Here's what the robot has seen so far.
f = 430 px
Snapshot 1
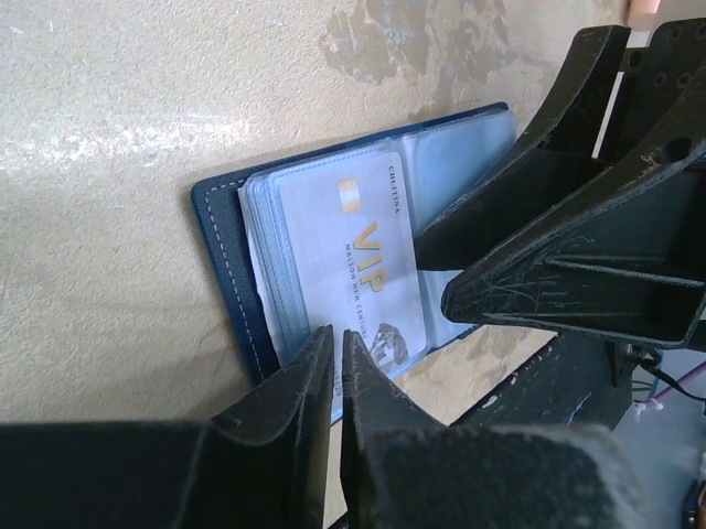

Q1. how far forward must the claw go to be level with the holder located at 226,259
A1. Something like 0.8 cm.

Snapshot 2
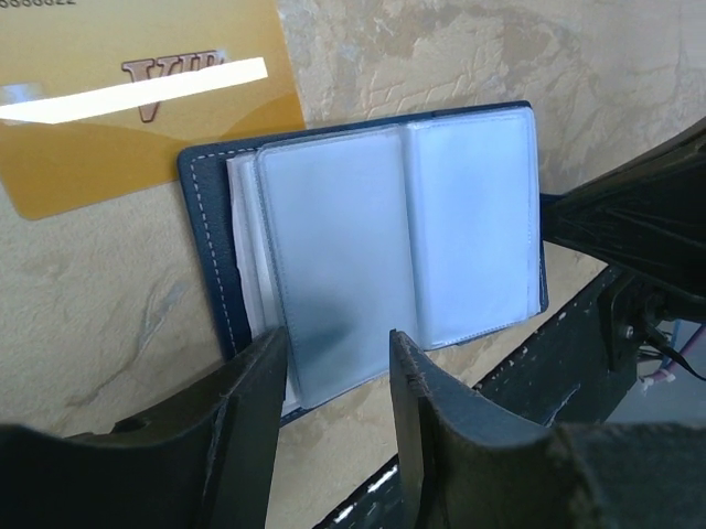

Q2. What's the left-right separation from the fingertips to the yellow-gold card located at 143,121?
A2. It's 5.1 cm to the left.

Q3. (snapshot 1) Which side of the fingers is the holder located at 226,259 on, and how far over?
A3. Looks like 3.2 cm to the left.

